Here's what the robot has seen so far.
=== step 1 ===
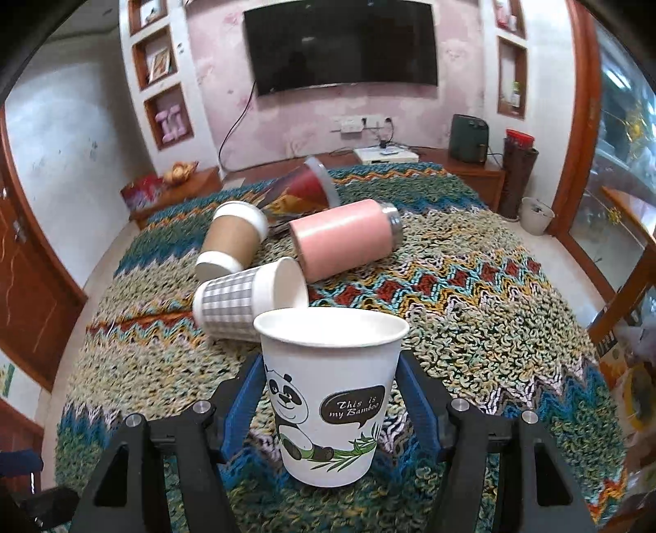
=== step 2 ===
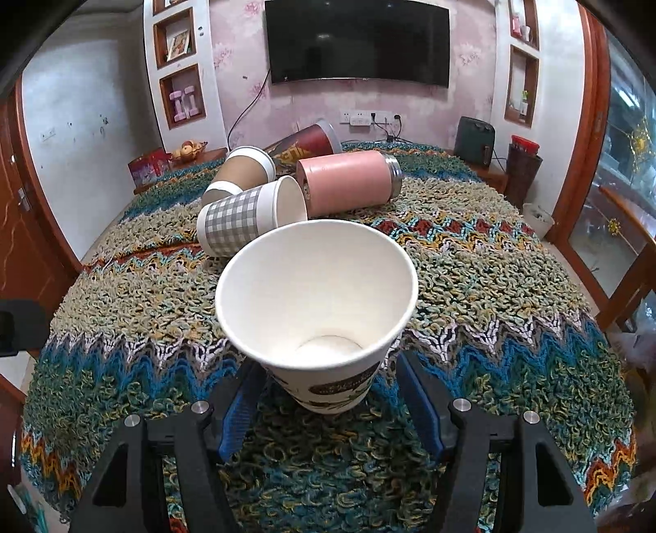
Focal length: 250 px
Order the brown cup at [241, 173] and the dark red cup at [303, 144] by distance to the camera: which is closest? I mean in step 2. the brown cup
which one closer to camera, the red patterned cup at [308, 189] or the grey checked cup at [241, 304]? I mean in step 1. the grey checked cup
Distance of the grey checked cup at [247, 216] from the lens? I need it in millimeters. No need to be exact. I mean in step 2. 177mm
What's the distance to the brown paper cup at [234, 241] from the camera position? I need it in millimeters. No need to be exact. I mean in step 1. 242mm
